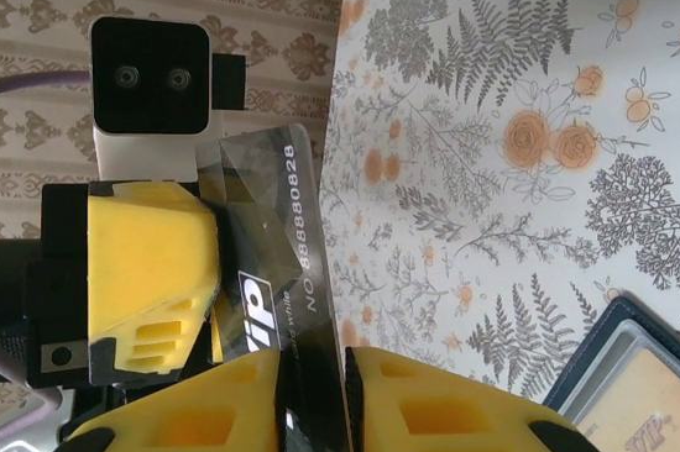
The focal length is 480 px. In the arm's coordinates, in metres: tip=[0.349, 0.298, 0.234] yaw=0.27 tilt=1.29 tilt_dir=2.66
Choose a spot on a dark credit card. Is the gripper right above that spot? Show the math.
Dark credit card: at (286, 224)
Spot straight below the gripper: (320, 369)
Gap right in the picture ~ 0.012 m (as if seen from straight overhead; perspective puts the point's pixel left of the landing spot)
Gap up in the picture ~ 0.026 m
Picture right, in the arm's axes = (cos(yaw), sin(yaw)) = (cos(0.27), sin(0.27)) = (0.964, 0.267)
Picture up, in the arm's axes = (-sin(yaw), cos(yaw)) = (-0.267, 0.964)
Move = gap right * picture right + gap up * picture up = 0.012 * (0.964, 0.267) + 0.026 * (-0.267, 0.964) = (0.005, 0.028) m
Goal = tip + move = (0.349, 0.298) + (0.005, 0.028) = (0.354, 0.326) m
Length of the move = sqrt(0.005**2 + 0.028**2) = 0.028 m
Lined up (within 0.02 m)? 0.028 >= 0.02, so no
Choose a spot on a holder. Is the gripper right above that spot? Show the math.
Holder: at (607, 345)
Spot straight below the gripper: (320, 369)
Gap right in the picture ~ -0.104 m (as if seen from straight overhead; perspective puts the point's pixel right of the landing spot)
Gap up in the picture ~ -0.005 m (as if seen from straight overhead; perspective puts the point's pixel above the landing spot)
Picture right, in the arm's axes = (cos(yaw), sin(yaw)) = (cos(0.27), sin(0.27)) = (0.964, 0.267)
Picture up, in the arm's axes = (-sin(yaw), cos(yaw)) = (-0.267, 0.964)
Move = gap right * picture right + gap up * picture up = -0.104 * (0.964, 0.267) + (-0.005) * (-0.267, 0.964) = (-0.099, -0.033) m
Goal = tip + move = (0.349, 0.298) + (-0.099, -0.033) = (0.250, 0.265) m
Length of the move = sqrt((-0.099)**2 + (-0.033)**2) = 0.104 m
Lined up (within 0.02 m)? 0.104 >= 0.02, so no
